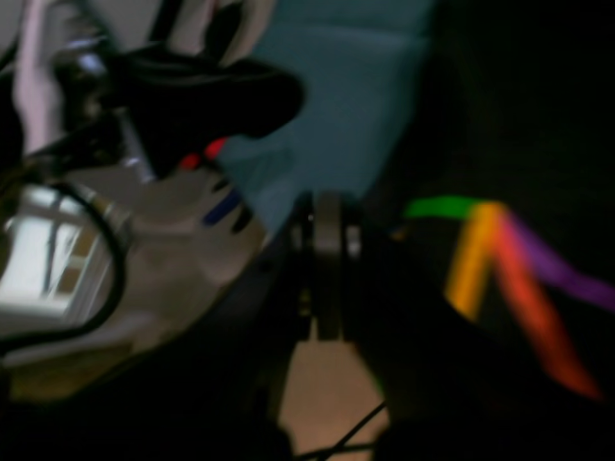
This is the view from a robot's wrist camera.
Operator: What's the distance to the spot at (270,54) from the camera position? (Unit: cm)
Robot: 45.7cm.
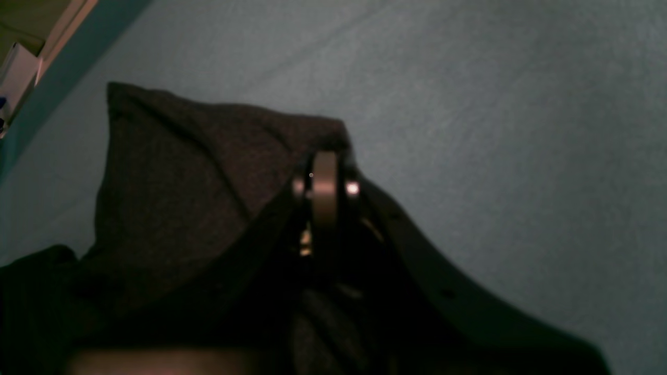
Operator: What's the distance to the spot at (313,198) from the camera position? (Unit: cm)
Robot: 9.6cm.
